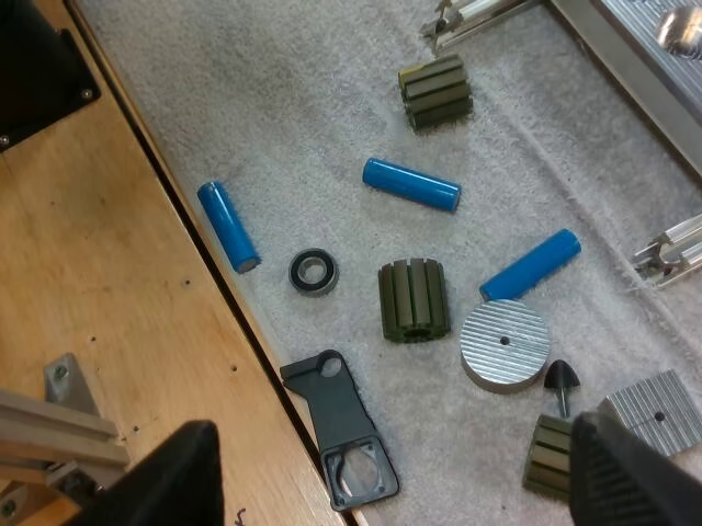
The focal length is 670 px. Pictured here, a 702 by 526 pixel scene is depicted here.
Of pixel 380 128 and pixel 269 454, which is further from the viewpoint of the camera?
pixel 380 128

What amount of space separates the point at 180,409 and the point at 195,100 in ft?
0.758

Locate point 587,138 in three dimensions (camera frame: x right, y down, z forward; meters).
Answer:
(0.151, -0.090, 0.445)

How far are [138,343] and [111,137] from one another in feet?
0.545

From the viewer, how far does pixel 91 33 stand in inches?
21.32

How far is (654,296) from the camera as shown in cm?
40.2

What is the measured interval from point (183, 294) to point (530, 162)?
245 mm

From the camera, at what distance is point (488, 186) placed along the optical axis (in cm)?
44.3

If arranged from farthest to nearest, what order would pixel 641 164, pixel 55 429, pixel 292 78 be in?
1. pixel 292 78
2. pixel 641 164
3. pixel 55 429

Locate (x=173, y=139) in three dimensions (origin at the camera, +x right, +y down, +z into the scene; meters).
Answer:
(-0.135, -0.098, 0.491)

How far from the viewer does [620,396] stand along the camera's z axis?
0.360 m

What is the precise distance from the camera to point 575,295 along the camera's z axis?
0.409 meters

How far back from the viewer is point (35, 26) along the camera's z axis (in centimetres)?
46.6

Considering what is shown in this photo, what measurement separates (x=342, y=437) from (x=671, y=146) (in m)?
0.280

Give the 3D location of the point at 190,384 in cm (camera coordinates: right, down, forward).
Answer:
(-10.5, 6.9, 41.7)

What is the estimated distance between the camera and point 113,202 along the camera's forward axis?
47.6cm

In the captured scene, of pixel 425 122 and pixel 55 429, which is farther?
pixel 425 122

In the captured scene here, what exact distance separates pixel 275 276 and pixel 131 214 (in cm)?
11.8

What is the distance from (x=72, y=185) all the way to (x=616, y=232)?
375 millimetres

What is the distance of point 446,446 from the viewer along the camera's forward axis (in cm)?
38.5

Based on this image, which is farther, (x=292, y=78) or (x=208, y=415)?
(x=292, y=78)

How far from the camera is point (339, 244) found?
0.441 m

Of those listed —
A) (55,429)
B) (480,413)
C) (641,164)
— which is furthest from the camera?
(641,164)
